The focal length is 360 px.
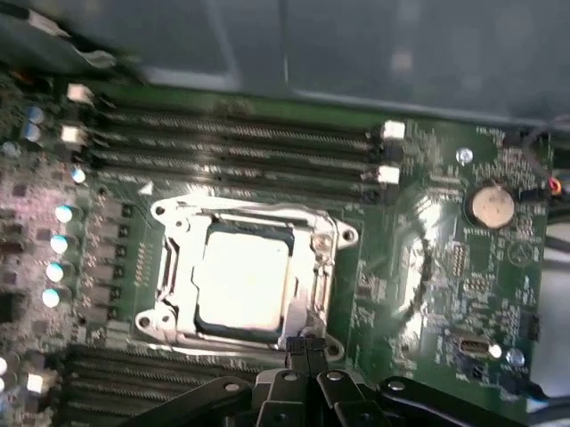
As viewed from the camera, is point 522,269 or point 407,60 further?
point 522,269

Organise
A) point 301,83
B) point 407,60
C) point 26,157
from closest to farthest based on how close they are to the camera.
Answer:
point 407,60 < point 301,83 < point 26,157

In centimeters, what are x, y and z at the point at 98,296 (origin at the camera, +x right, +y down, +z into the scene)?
(-9.0, 3.9, 17.1)

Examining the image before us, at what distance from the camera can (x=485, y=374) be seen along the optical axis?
0.170 m

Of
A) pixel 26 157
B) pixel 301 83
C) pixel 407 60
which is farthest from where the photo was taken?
pixel 26 157

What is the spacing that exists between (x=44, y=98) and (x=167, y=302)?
12.4cm

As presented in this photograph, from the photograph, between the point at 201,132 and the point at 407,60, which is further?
the point at 201,132

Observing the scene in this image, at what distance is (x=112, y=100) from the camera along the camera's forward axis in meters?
0.177

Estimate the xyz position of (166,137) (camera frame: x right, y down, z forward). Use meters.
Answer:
(-0.058, -0.040, 0.177)

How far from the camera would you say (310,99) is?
17.4cm

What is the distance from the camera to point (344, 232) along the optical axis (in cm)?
17.5

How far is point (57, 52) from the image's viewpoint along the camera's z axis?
0.160 metres

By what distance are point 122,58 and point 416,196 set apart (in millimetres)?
155

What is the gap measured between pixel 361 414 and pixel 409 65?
119 mm

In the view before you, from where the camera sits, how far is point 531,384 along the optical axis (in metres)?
0.162

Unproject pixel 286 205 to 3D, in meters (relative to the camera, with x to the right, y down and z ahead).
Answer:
(0.002, -0.006, 0.173)

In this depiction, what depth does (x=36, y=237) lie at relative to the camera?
0.177 m

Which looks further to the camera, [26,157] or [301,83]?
[26,157]

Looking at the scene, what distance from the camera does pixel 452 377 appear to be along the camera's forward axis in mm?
170

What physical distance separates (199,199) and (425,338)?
0.426 feet

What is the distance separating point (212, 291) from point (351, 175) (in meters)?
0.087

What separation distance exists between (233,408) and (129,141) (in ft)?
0.446

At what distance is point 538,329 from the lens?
0.544 ft
